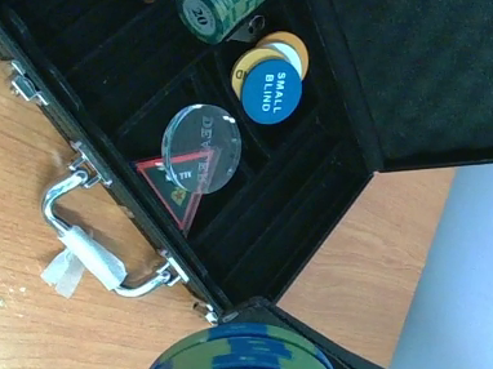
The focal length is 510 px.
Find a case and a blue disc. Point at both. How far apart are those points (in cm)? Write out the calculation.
Case: at (472, 38), depth ≈ 36.0 cm
Blue disc: at (272, 89), depth ≈ 37.4 cm
Difference in the image plane ≈ 14.7 cm
Depth difference = 37.4 − 36.0 = 1.4 cm
Straight-line distance = √(difference in the image plane² + depth difference²) = √(14.7² + 1.4²) = 14.8 cm
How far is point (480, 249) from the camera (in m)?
0.68
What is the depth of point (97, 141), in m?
0.28
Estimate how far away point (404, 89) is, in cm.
41.2
